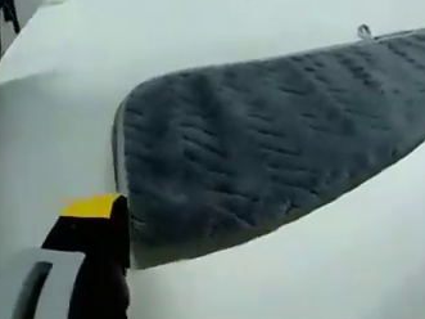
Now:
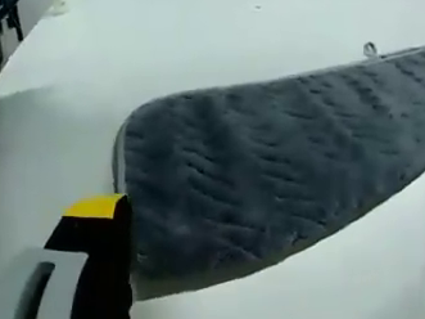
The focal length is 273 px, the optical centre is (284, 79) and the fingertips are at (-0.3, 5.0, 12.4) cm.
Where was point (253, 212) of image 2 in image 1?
[247, 182]
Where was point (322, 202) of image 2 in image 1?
[315, 172]
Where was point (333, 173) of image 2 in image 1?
[325, 145]
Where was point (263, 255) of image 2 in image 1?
[257, 223]
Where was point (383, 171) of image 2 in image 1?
[374, 145]
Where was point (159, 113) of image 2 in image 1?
[157, 90]
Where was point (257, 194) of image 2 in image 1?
[251, 165]
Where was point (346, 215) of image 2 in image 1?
[337, 185]
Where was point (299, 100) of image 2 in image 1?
[293, 77]
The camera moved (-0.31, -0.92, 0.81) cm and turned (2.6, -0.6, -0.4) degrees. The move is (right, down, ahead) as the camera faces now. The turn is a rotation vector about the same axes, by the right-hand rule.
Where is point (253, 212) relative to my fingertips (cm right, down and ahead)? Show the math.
In image 1: (247, 182)
Lens distortion: too large to triangulate
Depth ≈ 15.3 cm
Right of the camera ≈ -1.9 cm
Down from the camera ≈ 8.2 cm
From the fingertips = (right, down, depth) - fingertips = (-1.9, 8.2, 15.3) - (-0.3, 5.0, 12.4) = (-1.6, 3.2, 2.9) cm
Between the fingers? no
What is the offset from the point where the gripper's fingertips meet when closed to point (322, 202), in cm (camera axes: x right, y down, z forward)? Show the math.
In image 1: (315, 172)
Lens distortion: too large to triangulate
Depth ≈ 16.8 cm
Right of the camera ≈ 2.6 cm
Down from the camera ≈ 8.2 cm
From the fingertips = (right, down, depth) - fingertips = (2.6, 8.2, 16.8) - (-0.3, 5.0, 12.4) = (2.9, 3.2, 4.4) cm
Between the fingers? no
